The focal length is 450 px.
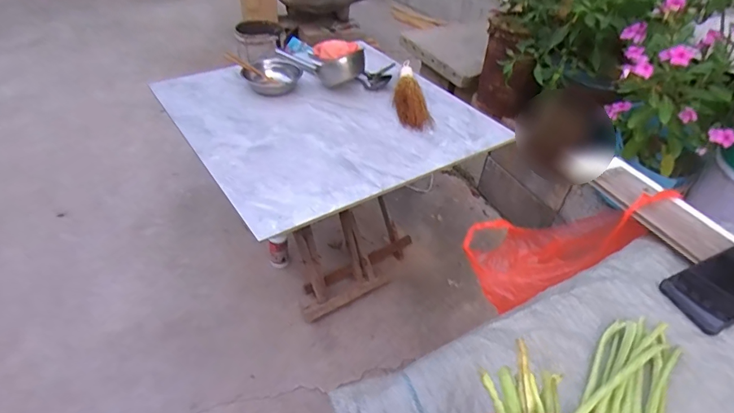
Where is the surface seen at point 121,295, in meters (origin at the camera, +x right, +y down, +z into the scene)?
(-0.730, 0.265, 1.329)

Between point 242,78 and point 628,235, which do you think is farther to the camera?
point 242,78

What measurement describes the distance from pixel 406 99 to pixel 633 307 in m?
0.841

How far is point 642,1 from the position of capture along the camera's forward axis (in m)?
1.032

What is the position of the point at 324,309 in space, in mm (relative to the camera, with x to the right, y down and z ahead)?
(-127, 312, 1352)

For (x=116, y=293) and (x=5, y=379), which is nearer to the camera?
(x=5, y=379)

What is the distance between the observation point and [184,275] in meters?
1.437

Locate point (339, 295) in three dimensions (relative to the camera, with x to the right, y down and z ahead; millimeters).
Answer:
(-84, 276, 1378)

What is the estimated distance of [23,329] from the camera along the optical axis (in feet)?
4.051

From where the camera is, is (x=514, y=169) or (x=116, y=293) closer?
(x=116, y=293)

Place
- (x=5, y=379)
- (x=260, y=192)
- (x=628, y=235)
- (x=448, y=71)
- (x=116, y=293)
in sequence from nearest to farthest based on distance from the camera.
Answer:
(x=628, y=235)
(x=260, y=192)
(x=5, y=379)
(x=116, y=293)
(x=448, y=71)

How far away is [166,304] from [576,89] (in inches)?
53.54

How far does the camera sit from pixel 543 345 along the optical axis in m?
0.497

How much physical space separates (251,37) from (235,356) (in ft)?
5.562

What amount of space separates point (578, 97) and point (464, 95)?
841mm

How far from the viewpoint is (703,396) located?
0.470 meters

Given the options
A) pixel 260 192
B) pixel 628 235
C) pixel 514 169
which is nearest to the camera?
pixel 628 235

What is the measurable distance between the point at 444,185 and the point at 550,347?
1438 millimetres

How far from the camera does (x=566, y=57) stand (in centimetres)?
123.3

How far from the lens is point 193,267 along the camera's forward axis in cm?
146.6

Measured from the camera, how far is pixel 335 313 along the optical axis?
4.462ft

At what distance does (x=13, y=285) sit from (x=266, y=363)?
0.747 meters

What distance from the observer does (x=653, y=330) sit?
1.633 ft
